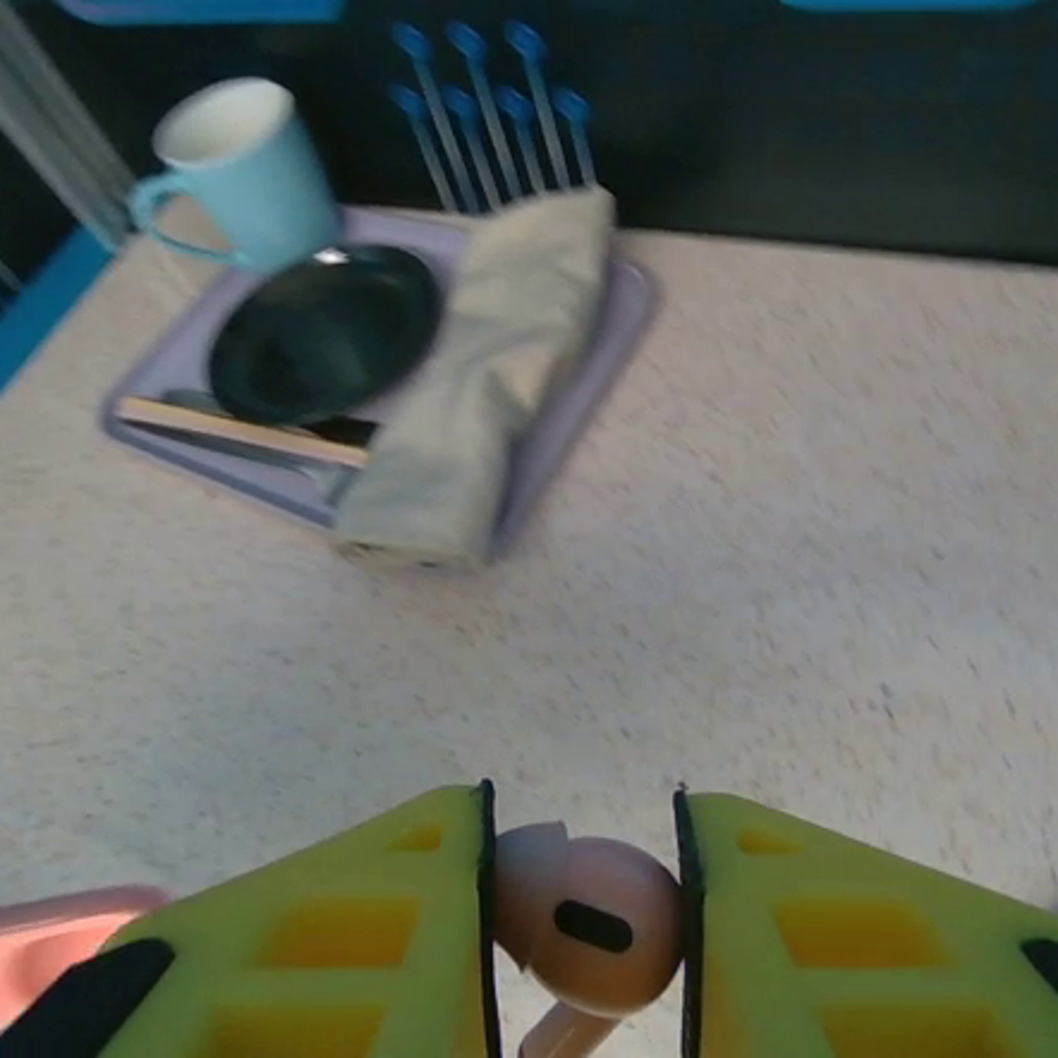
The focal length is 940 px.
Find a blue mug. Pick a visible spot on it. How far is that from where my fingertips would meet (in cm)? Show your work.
Where the fingertips would meet: at (591, 841), depth ≈ 9.3 cm
Blue mug: at (242, 168), depth ≈ 55.1 cm
Forward = object depth − fingertip depth = 55.1 − 9.3 = 45.8 cm
Right of the fingertips ≈ -19.9 cm
Down from the fingertips ≈ -22.6 cm
Total distance = √(forward² + right² + down²) = √(45.8² + (-19.9)² + (-22.6)²) = 54.8 cm
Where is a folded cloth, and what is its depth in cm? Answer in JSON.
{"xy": [491, 362], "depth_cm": 47.4}
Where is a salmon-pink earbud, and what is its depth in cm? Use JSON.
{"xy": [590, 915], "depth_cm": 8.6}
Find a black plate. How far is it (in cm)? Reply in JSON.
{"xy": [324, 329], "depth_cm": 57.9}
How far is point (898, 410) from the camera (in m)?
0.465
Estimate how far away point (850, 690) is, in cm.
39.1
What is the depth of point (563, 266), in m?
0.519
